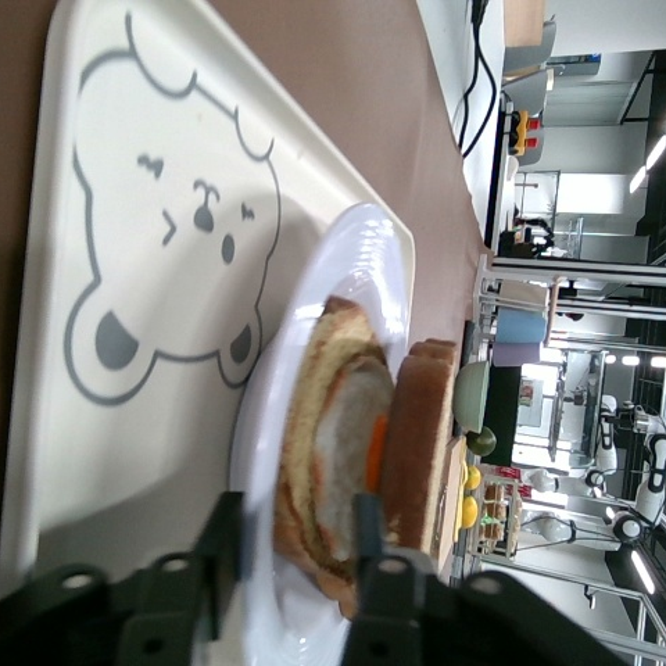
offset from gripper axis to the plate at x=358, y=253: 2.1 centimeters right and 9.3 centimeters up
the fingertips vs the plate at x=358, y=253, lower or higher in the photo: lower
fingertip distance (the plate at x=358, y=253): 12.6 centimeters
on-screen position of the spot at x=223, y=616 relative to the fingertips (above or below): below
